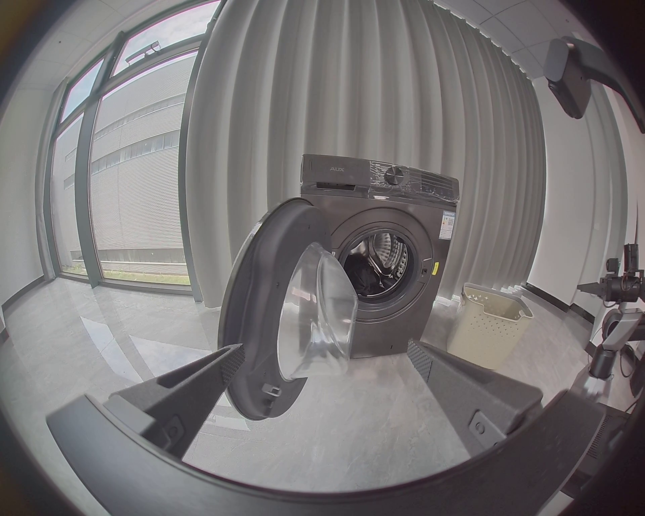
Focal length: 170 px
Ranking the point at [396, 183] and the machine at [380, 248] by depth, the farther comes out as the machine at [380, 248].
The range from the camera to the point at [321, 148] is 0.849m.
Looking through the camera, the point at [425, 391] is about 0.559m away.
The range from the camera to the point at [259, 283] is 0.188m.
